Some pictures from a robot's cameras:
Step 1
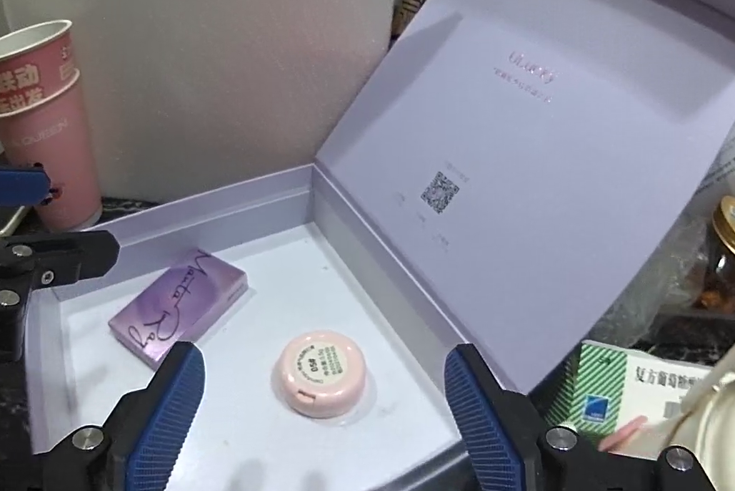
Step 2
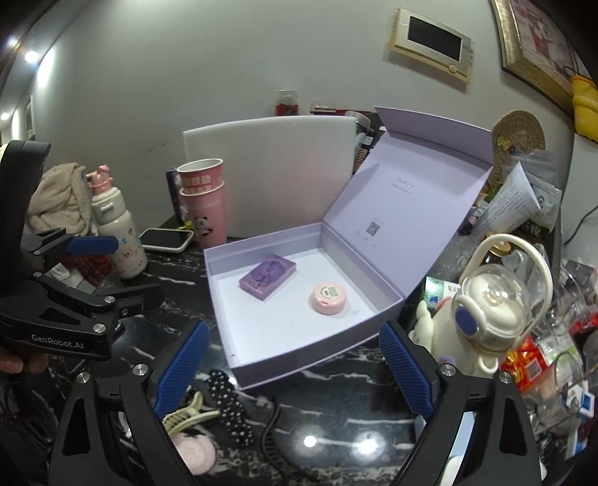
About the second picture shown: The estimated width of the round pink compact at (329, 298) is 0.05 meters.
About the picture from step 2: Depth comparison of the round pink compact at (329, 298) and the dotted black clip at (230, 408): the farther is the round pink compact.
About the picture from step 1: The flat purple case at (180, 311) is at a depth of 0.27 meters.
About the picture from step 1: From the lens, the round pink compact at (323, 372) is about 0.23 meters away.
